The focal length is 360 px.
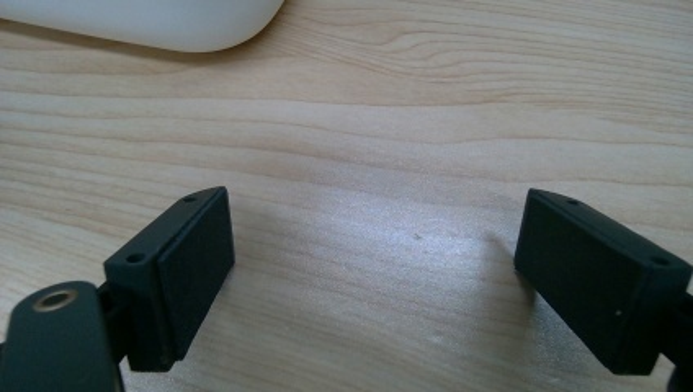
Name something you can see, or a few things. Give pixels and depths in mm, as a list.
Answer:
- white bin (149, 22): 112 mm

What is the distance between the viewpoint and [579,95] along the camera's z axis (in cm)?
13.0

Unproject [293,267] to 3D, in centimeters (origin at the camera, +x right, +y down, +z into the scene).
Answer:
(-1.5, 2.0, 10.1)

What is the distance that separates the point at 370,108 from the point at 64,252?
0.344 ft

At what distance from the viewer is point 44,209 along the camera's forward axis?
10.8 centimetres

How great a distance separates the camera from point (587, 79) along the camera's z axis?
0.134m

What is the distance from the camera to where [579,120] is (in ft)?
0.410

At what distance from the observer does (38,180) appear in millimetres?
113

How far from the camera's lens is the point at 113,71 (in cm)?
13.4

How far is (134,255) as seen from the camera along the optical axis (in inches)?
2.45

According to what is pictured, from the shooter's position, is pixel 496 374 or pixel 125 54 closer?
pixel 496 374

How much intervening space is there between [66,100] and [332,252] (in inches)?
4.44

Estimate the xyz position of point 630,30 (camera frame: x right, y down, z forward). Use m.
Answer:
(0.118, -0.069, 0.146)

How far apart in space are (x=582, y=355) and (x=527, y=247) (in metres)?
0.033

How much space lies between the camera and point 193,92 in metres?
0.129

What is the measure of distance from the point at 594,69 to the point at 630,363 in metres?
0.117

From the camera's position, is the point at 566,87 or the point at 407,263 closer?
the point at 407,263

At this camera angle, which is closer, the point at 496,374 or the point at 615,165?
the point at 496,374
